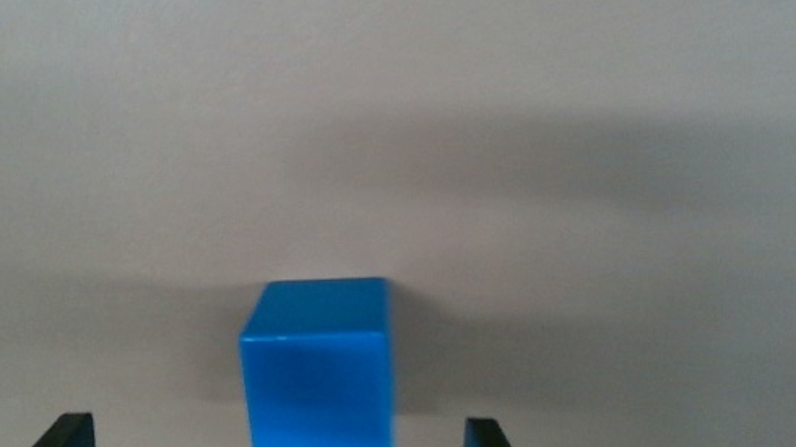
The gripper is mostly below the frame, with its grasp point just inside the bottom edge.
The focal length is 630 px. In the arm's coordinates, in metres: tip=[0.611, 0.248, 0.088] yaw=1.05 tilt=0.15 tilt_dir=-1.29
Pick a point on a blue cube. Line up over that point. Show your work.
Blue cube: pixel (317, 368)
Spot straight below the gripper: (307, 354)
Error right in the image ≈ 0.003 m
Error up in the image ≈ -0.005 m
Image right, in the arm's axes = (cos(yaw), sin(yaw)) = (cos(1.05), sin(1.05)) = (0.498, 0.867)
Image up, in the arm's axes = (-sin(yaw), cos(yaw)) = (-0.867, 0.498)
Move = error right × image right + error up × image up = 0.003 × (0.498, 0.867) + (-0.005) × (-0.867, 0.498) = (0.006, 0.000) m
Target = tip + move = (0.611, 0.248) + (0.006, 0.000) = (0.617, 0.248) m
Length of the move = √(0.006² + 0.000²) = 0.006 m
Already lined up (within 0.02 m)? 0.006 < 0.02, so yes
